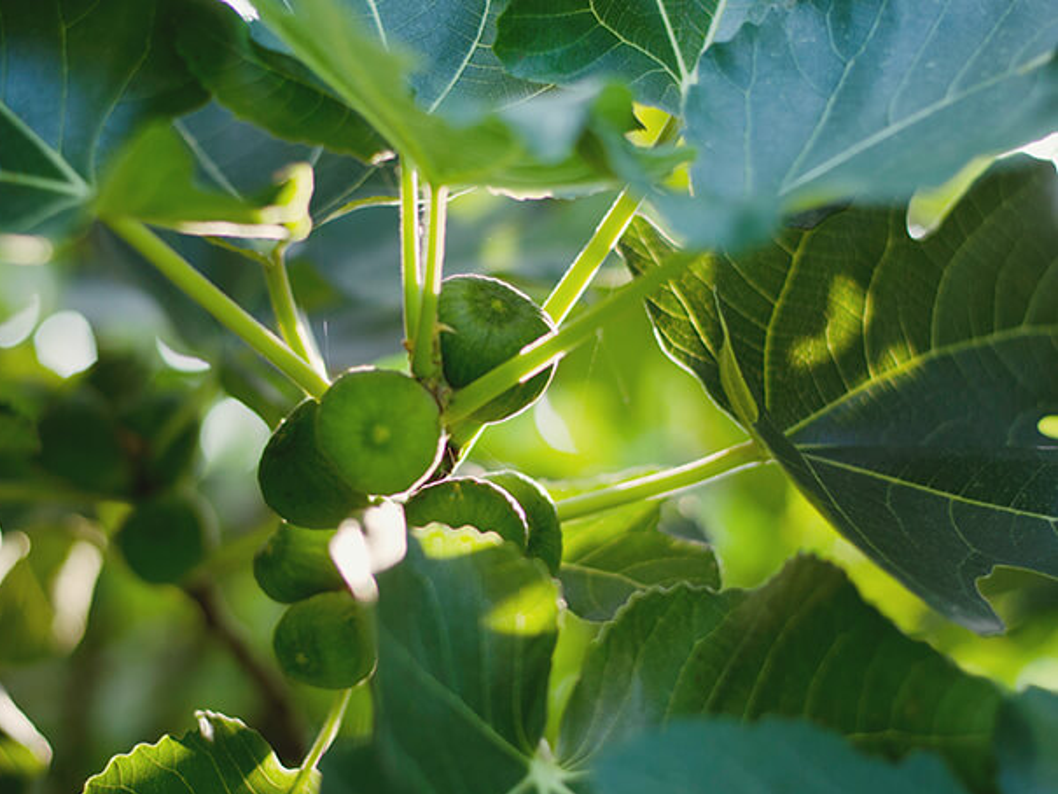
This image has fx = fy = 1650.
Estimate depth: the unripe fig at (x=490, y=338). Give it in meters.
0.425 meters

Estimate depth: point (x=824, y=331). Give it in meters.
0.473 meters

Estimate depth: the large green leaf at (x=779, y=674). Give it in meters.
0.415 meters

Estimate depth: the leaf stem at (x=558, y=341). Give it in meters.
0.414 meters

